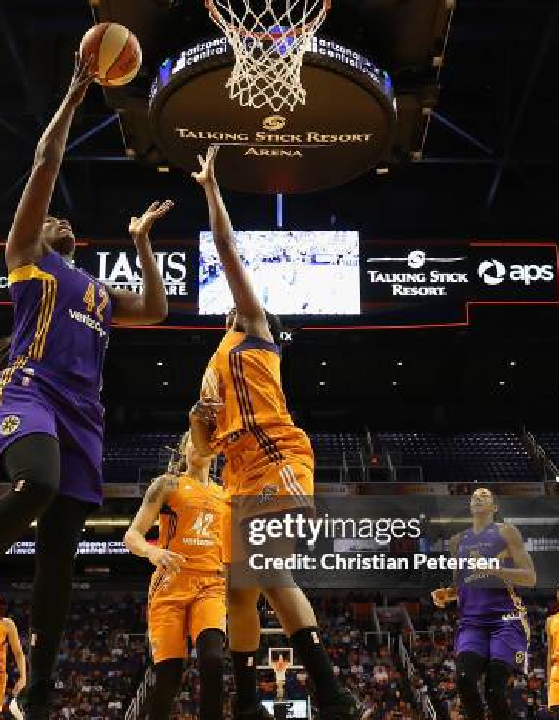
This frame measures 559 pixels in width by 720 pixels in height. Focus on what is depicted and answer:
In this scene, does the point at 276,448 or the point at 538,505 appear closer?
the point at 276,448

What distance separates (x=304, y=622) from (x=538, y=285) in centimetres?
1373

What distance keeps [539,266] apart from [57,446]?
14616mm

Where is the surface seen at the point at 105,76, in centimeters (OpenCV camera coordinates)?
(-79, -128, 426)

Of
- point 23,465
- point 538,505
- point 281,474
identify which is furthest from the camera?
point 538,505

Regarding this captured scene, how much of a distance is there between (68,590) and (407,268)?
1373 centimetres

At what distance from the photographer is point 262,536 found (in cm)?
479

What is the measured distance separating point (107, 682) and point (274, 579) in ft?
63.5

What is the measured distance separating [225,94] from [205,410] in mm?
5748

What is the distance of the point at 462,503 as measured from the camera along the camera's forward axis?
25.8 meters

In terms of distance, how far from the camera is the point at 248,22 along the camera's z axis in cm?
901

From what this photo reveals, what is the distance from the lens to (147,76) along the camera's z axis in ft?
34.0

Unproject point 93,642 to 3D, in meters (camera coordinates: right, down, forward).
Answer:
(-4.90, 7.44, 24.46)

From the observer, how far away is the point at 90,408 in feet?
12.4

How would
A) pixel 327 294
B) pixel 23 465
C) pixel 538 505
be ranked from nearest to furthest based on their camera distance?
1. pixel 23 465
2. pixel 327 294
3. pixel 538 505

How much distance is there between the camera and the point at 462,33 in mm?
15798

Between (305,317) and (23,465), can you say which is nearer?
(23,465)

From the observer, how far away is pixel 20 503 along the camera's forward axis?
129 inches

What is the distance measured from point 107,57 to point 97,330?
4.11 ft

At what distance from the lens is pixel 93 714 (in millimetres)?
19993

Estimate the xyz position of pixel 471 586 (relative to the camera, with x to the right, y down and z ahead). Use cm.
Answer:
(149, 176, 732)

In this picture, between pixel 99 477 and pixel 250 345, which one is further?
pixel 250 345

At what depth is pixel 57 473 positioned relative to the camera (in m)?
3.40
